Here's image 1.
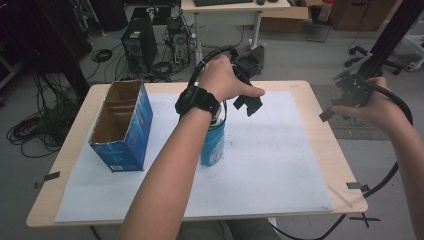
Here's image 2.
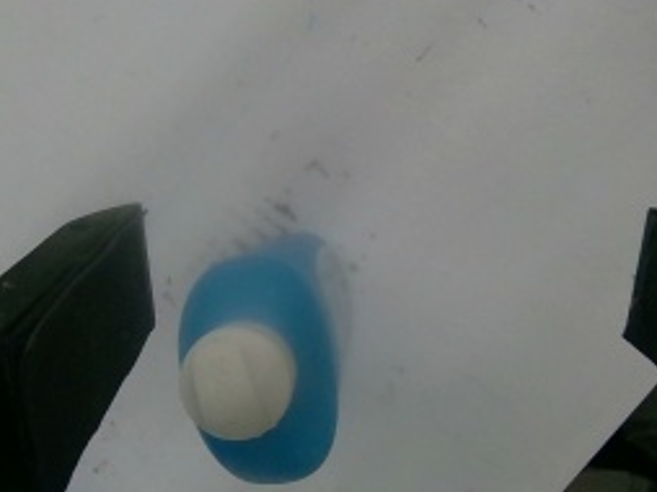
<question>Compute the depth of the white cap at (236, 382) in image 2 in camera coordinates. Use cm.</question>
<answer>15.6 centimetres</answer>
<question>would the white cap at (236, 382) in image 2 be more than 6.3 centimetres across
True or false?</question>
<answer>false</answer>
